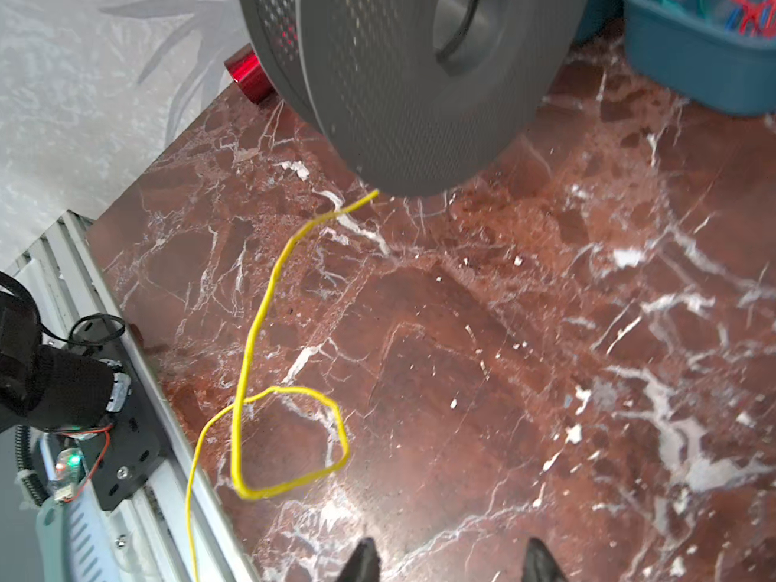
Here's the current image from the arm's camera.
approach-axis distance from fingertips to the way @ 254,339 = 26.0 cm
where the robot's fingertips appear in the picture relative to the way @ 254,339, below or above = below
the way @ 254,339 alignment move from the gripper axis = 16.9 cm left, 8.4 cm down
